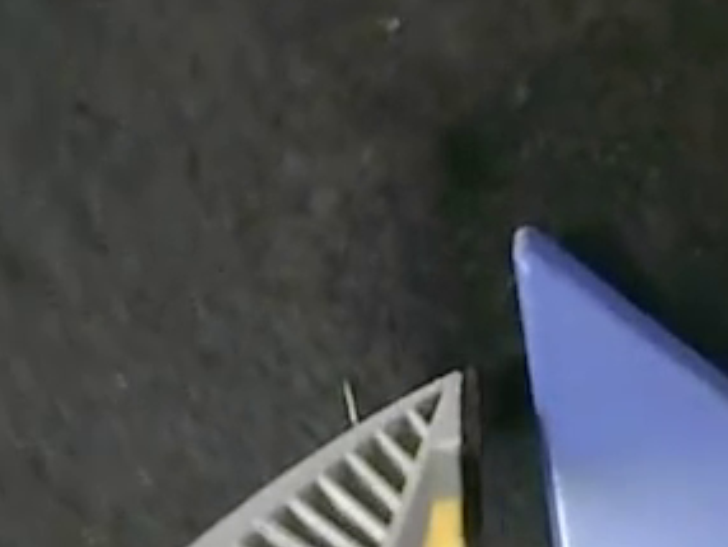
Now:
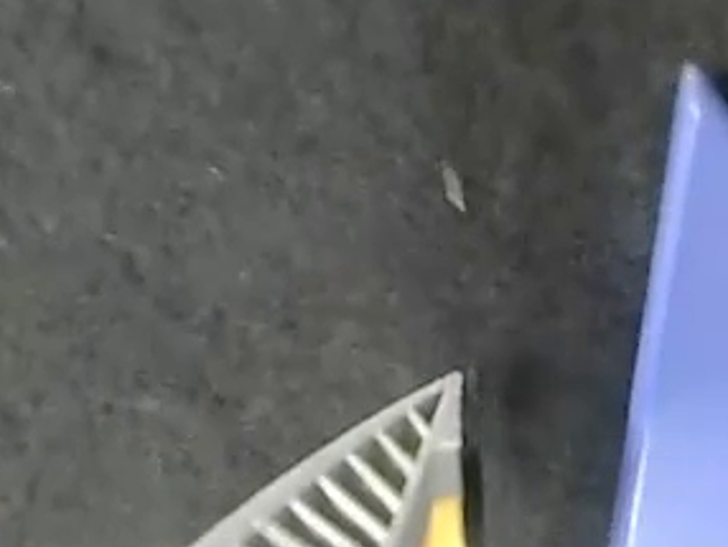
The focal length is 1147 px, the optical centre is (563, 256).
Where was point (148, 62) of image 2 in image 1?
[92, 252]
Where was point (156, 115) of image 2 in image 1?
[97, 302]
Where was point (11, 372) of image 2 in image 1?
out of view
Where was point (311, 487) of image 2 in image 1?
on the gripper
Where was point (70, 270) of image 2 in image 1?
[7, 442]
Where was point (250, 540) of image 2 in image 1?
on the gripper
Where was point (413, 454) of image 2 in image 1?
on the gripper
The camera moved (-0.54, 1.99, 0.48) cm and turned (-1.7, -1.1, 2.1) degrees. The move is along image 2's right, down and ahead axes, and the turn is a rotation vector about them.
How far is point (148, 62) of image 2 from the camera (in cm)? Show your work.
Match in image 1: (92, 252)
Lens distortion: small
Without the rotation = (92, 252) rotated by (1.7, 1.1, -2.1) degrees = (117, 235)
Shift in y = 235 - 62 = 173 px
Pixels from centre = 235 - 256 = -21 px
Depth = (focal length * move down - pixels from centre * move ahead) / shift = (1147 * 1.99 - (-21) * 0.48) / 173 = (2282.53 - (-10.08)) / 173 = 2292.61 / 173 = 13.3 cm
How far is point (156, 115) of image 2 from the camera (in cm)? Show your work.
Match in image 1: (97, 302)
Lens distortion: small
Without the rotation = (97, 302) rotated by (1.7, 1.1, -2.1) degrees = (124, 284)
Shift in y = 284 - 115 = 169 px
Pixels from centre = 284 - 256 = 28 px
Depth = (focal length * move down - pixels from centre * move ahead) / shift = (1147 * 1.99 - 28 * 0.48) / 169 = (2282.53 - 13.44) / 169 = 2269.09 / 169 = 13.4 cm
